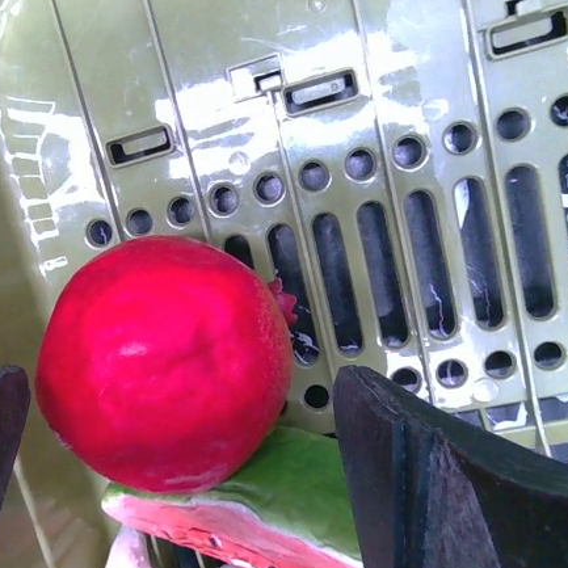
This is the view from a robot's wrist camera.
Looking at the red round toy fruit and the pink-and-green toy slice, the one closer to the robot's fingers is the red round toy fruit.
